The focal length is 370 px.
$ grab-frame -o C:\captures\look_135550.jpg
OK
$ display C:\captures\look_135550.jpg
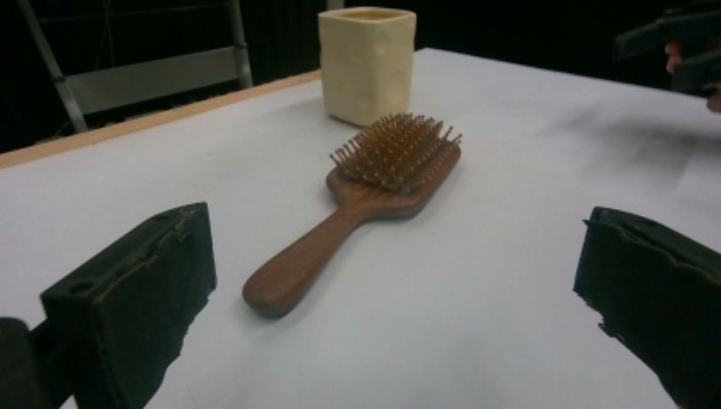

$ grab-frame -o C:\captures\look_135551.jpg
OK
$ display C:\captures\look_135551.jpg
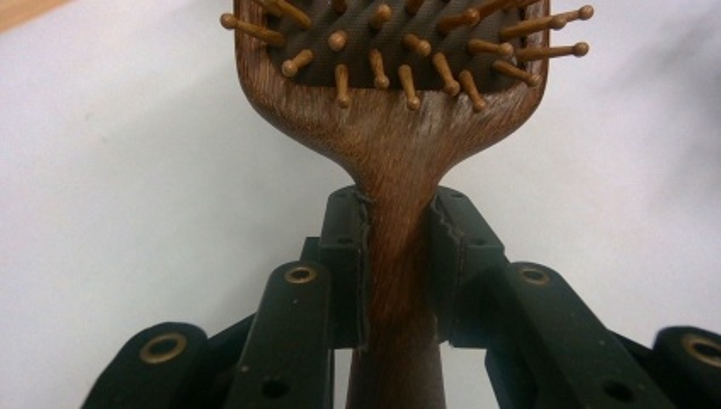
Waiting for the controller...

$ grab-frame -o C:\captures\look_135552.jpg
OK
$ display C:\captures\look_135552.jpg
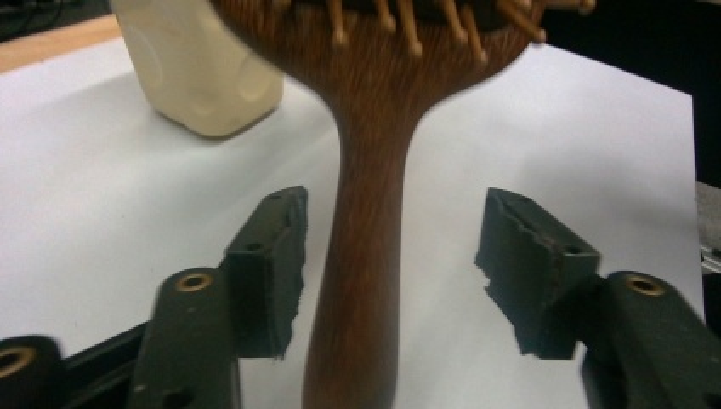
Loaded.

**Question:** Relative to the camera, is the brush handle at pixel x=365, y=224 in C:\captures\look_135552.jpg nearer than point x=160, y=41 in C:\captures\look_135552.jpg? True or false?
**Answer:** True

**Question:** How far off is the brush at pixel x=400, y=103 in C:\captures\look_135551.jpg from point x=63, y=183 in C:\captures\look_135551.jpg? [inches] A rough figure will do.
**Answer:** 8 in

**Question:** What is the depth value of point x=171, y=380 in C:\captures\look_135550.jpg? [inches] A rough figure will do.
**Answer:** 7 in

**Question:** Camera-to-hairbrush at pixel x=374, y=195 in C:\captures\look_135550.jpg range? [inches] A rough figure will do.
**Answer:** 10 in

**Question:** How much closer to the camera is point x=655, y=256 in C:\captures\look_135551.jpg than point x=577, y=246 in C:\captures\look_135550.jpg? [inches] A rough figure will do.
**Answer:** 2 in

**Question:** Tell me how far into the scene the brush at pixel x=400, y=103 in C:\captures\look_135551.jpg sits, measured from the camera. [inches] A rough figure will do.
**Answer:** 4 in

